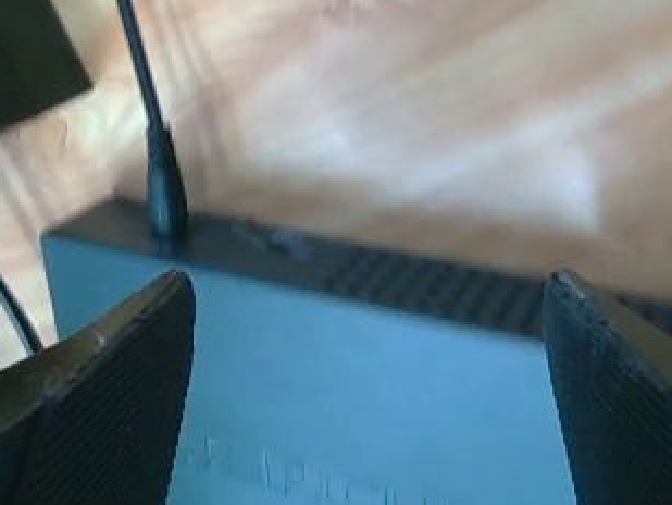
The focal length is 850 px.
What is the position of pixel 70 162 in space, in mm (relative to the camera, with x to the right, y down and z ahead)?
(-68, -23, 218)

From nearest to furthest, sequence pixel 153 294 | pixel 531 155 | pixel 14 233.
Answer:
pixel 153 294
pixel 531 155
pixel 14 233

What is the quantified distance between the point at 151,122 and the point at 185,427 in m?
0.070

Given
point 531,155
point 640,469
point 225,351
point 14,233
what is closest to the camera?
point 640,469

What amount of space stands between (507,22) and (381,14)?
25 mm

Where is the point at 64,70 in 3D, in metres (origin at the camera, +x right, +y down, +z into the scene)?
(-0.063, -0.042, 0.196)

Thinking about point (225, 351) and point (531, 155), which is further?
point (225, 351)

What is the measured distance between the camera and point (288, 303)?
17.1 cm

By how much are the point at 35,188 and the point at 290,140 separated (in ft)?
0.271

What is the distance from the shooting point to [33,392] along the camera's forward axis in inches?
3.69

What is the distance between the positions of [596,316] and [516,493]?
0.059 metres

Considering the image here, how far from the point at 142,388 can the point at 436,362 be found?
6.1 centimetres

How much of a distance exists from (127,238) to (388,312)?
68 millimetres

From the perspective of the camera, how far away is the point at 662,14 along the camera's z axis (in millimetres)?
139

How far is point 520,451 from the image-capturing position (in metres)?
0.160

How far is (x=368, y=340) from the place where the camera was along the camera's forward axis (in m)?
0.166

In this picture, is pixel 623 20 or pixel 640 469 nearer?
pixel 640 469

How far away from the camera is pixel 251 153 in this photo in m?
0.191

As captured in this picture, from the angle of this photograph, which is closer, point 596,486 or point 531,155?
point 596,486

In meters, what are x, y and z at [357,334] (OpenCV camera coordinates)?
(0.004, 0.016, 0.166)

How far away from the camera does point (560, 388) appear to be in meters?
0.140

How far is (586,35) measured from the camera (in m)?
0.146

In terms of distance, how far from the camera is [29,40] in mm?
189
